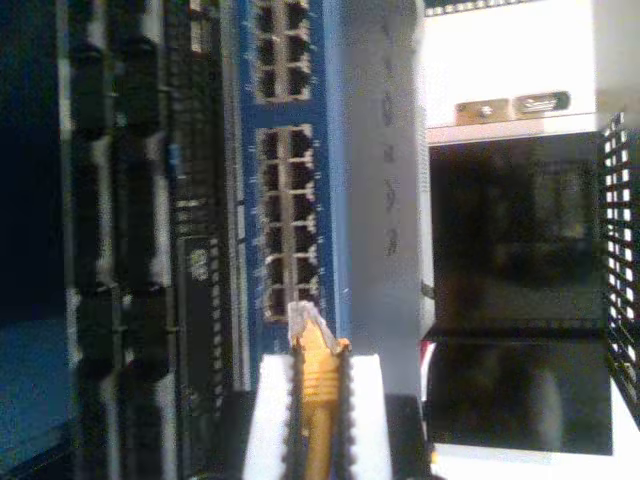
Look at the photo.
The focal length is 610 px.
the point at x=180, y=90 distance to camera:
0.274m.
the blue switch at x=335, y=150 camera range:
0.268m.
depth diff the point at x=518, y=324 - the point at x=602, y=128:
0.316m.
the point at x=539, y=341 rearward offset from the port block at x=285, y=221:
0.616m.
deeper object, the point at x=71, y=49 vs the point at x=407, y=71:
The point at x=407, y=71.
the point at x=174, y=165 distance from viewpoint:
0.273m.
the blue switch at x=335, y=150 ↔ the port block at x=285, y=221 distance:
0.038m.
